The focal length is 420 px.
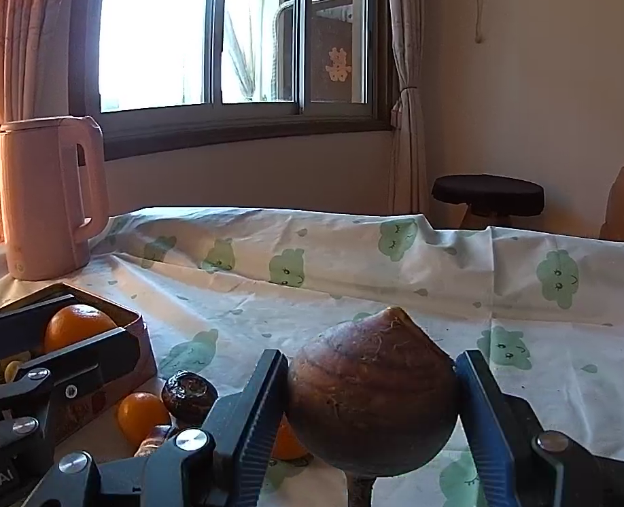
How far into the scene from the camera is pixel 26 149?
446 millimetres

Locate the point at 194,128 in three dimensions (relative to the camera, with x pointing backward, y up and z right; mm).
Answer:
(-1475, 460, -448)

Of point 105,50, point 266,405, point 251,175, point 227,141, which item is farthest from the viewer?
point 251,175

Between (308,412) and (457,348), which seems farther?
(457,348)

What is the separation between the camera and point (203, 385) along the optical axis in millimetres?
260

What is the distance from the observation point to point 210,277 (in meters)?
0.46

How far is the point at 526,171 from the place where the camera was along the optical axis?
2192 millimetres

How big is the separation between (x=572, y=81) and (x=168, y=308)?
2388 millimetres

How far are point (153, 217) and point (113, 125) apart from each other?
0.91 meters

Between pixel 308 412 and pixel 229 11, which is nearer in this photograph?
pixel 308 412

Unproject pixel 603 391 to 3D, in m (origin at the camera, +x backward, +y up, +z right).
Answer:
(-0.236, -0.103, 0.208)

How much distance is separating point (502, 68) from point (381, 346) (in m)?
2.56

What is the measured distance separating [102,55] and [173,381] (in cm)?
135.1

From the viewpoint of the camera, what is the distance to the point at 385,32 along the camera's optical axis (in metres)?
2.19

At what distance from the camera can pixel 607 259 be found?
347 mm

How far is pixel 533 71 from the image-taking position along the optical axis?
2.00 meters

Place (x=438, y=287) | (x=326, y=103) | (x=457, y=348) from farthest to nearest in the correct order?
(x=326, y=103), (x=438, y=287), (x=457, y=348)

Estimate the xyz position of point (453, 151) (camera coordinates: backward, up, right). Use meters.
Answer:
(-2.462, 0.647, 0.875)

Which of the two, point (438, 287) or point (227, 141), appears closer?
point (438, 287)

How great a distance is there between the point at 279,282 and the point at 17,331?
329 millimetres

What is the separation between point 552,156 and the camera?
206.9 cm

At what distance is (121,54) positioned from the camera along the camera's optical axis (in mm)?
1238

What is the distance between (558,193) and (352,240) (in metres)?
2.16
